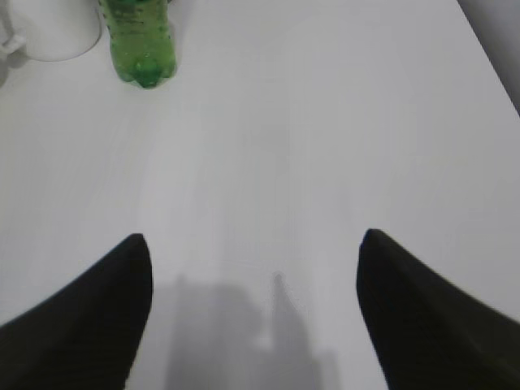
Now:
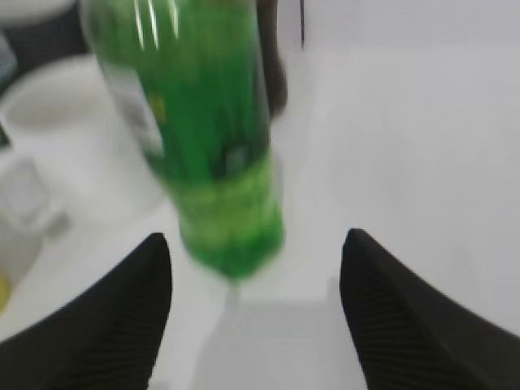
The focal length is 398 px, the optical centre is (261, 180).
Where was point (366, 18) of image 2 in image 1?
out of view
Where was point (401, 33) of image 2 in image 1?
out of view
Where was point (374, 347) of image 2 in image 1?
on the gripper
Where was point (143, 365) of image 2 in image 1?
on the gripper
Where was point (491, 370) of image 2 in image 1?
on the gripper
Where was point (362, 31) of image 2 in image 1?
out of view
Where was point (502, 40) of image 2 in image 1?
out of view
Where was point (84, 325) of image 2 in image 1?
on the gripper
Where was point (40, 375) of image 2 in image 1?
on the gripper
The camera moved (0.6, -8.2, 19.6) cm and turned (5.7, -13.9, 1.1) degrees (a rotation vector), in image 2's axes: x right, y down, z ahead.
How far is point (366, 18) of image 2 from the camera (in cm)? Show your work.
Same point in image 1: out of view, so can't triangulate
Estimated depth ≈ 41.4 cm
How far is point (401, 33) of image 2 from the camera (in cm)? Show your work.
Same point in image 1: out of view, so can't triangulate
Estimated depth ≈ 41.6 cm
